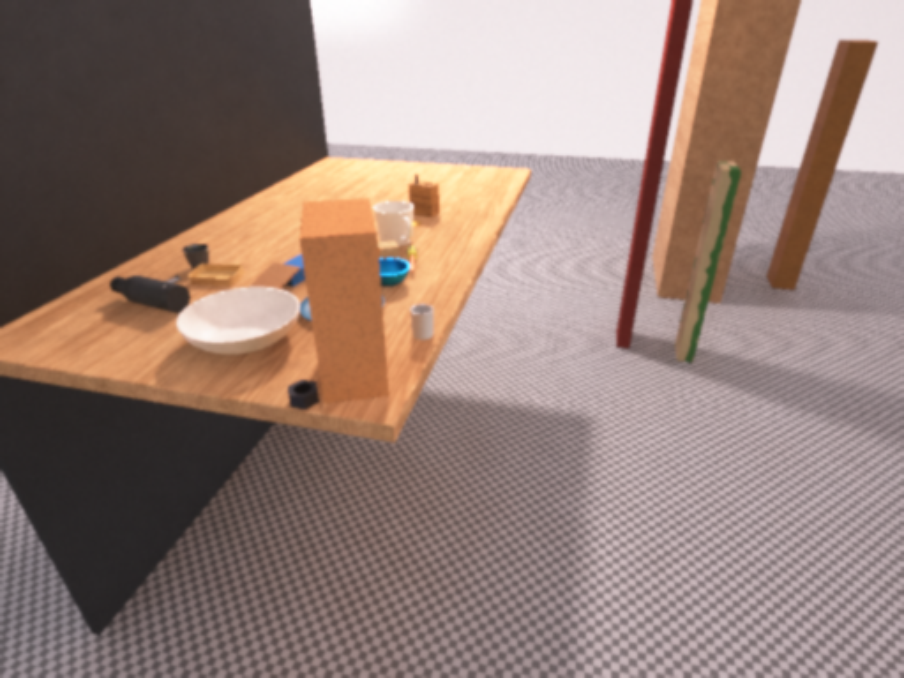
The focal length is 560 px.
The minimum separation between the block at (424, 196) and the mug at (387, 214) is 13.4 centimeters.
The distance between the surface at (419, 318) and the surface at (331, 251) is 25.8 centimeters.
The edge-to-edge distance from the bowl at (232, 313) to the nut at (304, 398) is 10.5 centimeters.
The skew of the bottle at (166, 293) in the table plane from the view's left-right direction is 24 deg.
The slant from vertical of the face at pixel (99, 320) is 90 deg.
